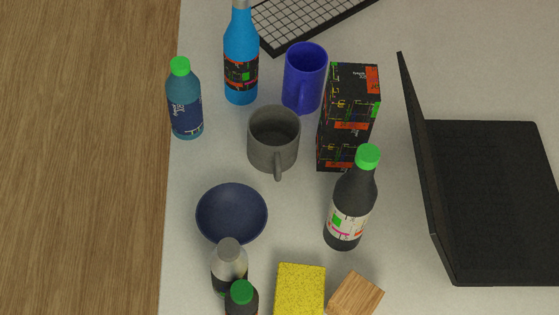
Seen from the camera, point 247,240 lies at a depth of 88.6 centimetres.
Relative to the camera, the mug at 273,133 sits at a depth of 101.9 centimetres.
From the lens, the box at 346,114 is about 85.4 centimetres away.
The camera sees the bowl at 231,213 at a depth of 92.8 centimetres.
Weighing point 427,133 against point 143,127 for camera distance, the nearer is point 427,133.
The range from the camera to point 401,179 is 98.7 centimetres.
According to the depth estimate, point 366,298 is 80.8 centimetres from the camera.
